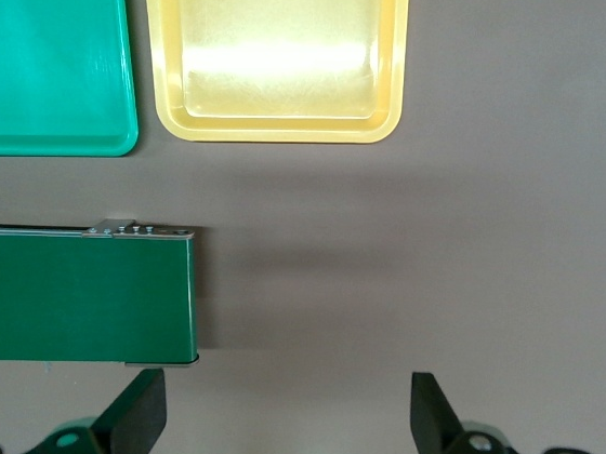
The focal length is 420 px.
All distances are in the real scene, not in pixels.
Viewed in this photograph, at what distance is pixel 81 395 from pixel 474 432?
612mm

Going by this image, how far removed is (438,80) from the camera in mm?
470

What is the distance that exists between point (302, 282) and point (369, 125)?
0.21m

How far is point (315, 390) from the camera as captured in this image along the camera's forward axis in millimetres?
578

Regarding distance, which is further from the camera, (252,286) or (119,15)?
(252,286)

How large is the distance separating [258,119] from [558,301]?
0.46 meters

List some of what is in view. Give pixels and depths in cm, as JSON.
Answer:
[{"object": "green tray", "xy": [47, 66], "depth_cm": 46.7}, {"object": "yellow tray", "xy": [279, 55], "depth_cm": 46.4}]

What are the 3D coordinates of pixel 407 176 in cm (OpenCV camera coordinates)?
(12.6, -6.0, 49.9)

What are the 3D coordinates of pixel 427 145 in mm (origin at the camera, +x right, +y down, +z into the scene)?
(148, -97, 489)

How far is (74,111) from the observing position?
48.0cm

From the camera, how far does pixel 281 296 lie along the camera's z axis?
0.54 m

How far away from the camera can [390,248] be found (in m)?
0.52

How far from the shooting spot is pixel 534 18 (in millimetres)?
453

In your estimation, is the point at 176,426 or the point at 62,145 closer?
the point at 62,145

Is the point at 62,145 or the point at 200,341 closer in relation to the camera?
the point at 62,145

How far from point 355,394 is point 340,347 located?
0.08 metres

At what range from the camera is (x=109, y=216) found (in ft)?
1.69

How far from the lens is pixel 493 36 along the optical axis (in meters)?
0.46
